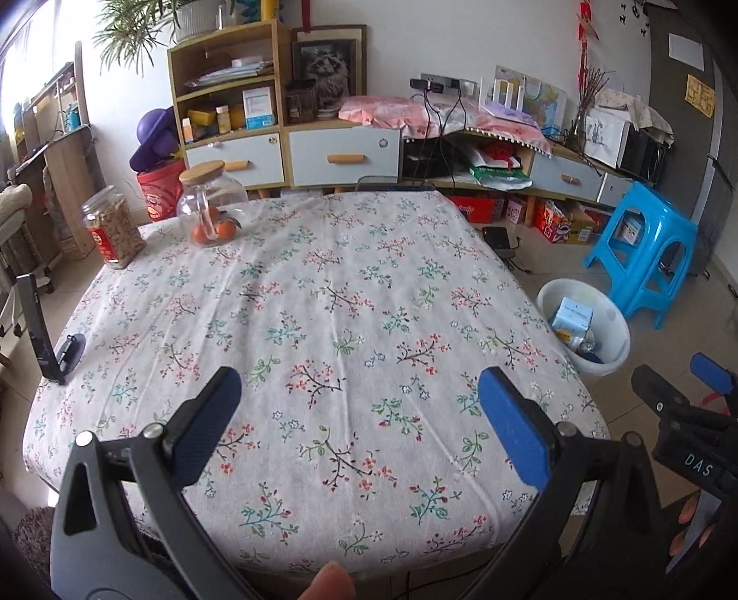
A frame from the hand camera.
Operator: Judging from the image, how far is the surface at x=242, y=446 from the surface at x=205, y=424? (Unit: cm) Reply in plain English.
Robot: Going straight from the surface at x=242, y=446 to the surface at x=205, y=424 covers 17.1 centimetres.
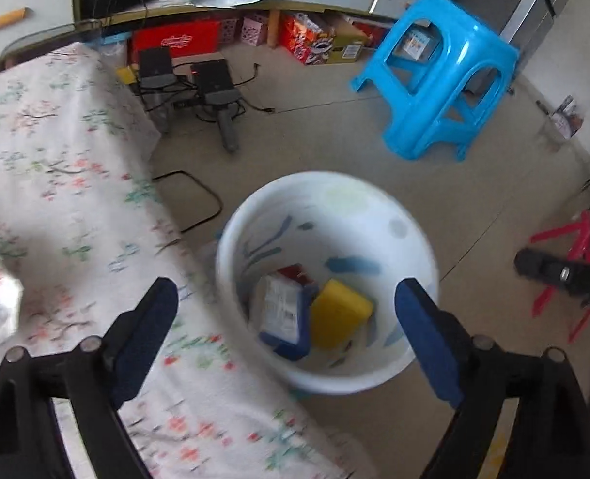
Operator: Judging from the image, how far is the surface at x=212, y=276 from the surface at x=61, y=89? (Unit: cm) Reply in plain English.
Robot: Going straight from the surface at x=212, y=276 to the surface at x=61, y=89 covers 25.2 centimetres.
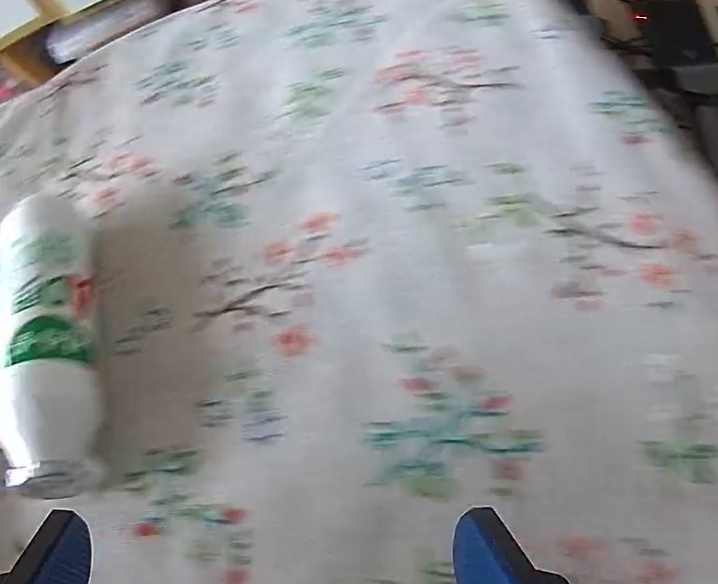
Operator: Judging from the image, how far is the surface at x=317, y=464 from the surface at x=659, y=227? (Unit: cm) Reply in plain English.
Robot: Going straight from the surface at x=317, y=464 to the surface at x=659, y=227 covers 13.4 centimetres.
